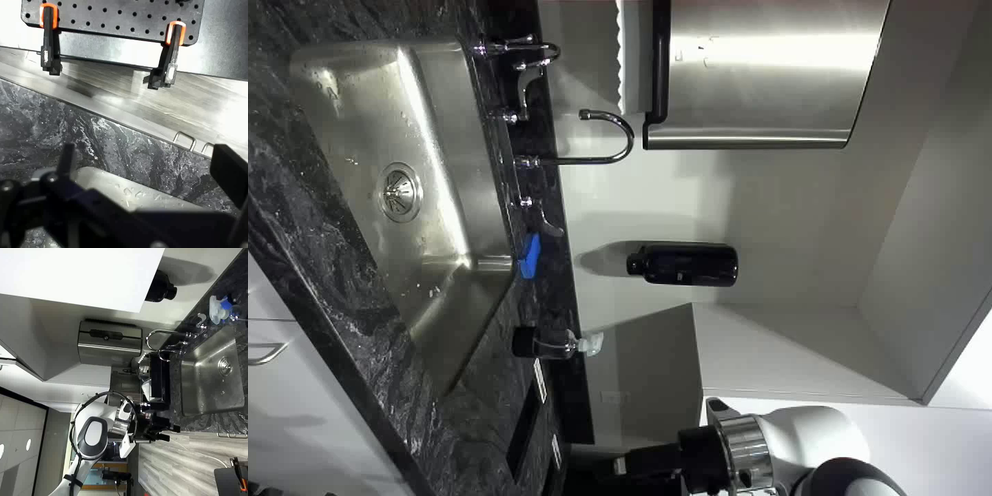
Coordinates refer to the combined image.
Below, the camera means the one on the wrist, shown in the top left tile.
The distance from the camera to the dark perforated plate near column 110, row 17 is 34.4 centimeters.
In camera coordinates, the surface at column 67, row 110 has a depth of 42.2 centimeters.
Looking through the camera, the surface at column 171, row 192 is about 46.5 centimeters away.
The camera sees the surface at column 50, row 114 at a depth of 41.7 centimeters.
